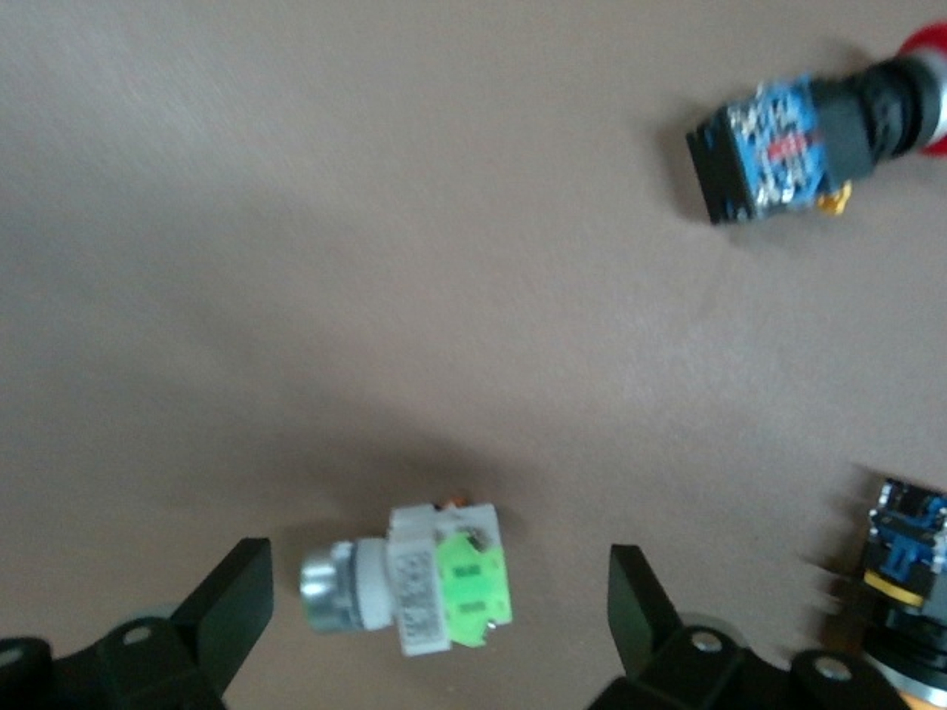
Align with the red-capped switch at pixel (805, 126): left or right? right
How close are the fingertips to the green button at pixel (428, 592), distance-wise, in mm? 6
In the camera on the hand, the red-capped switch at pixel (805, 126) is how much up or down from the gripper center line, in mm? up 127
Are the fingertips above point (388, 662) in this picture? yes
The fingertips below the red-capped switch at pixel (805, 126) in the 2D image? yes
